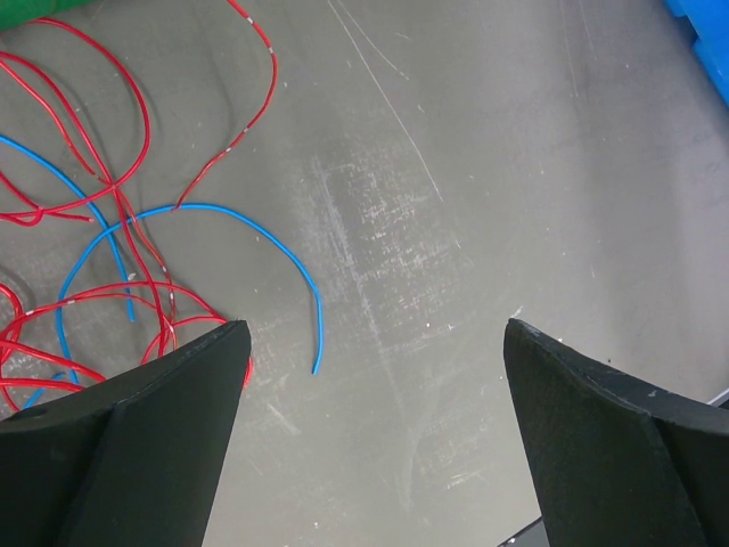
From where the camera is, is the surface at x=23, y=101 the more distant one compared to the surface at x=358, y=295? Reply YES or NO. NO
Assess if the surface at x=592, y=29 is at a larger distance from the camera than the surface at x=309, y=79. Reply YES or NO. YES
Estimate the camera's range to the surface at x=408, y=241. Use cm. Number only. 26.7
Estimate the distance from the camera to the surface at x=158, y=267. Use cm. Number only. 22.0
In this picture, how far from the camera is the surface at x=311, y=333 in cm? Number only. 25.5
